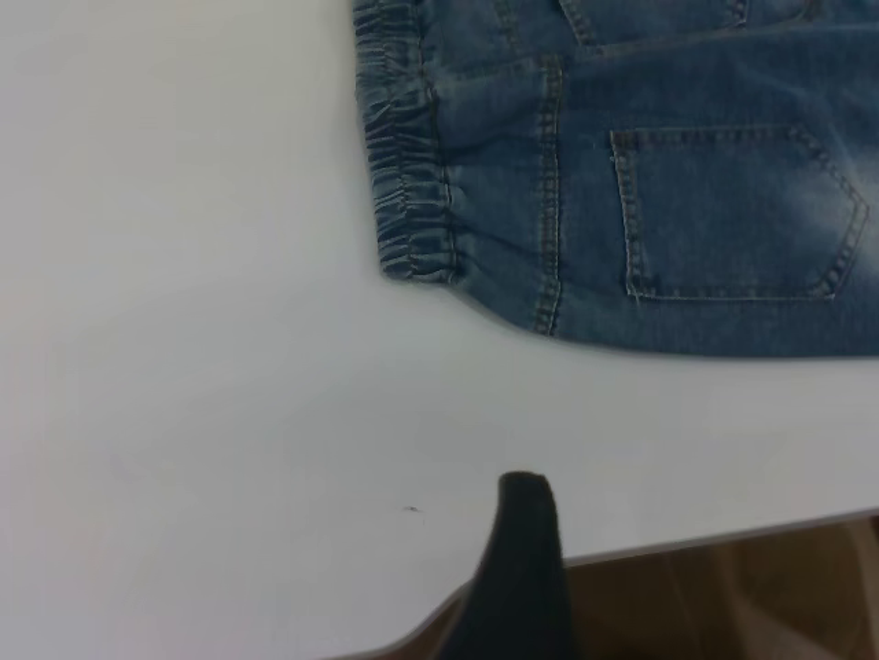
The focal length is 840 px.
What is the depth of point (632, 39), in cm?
50.8
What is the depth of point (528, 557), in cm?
9.9
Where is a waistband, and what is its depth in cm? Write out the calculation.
Pixel: (394, 92)
Edge pixels: (367, 145), (437, 135)
Span in the image = sqrt((437 - 367)**2 + (145 - 135)**2) = 71 px
True span ~ 4.0 cm
Distance = focal length * true span / span in the image = 840 * 4.0 / 71 = 47.3 cm
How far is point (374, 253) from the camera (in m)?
0.468
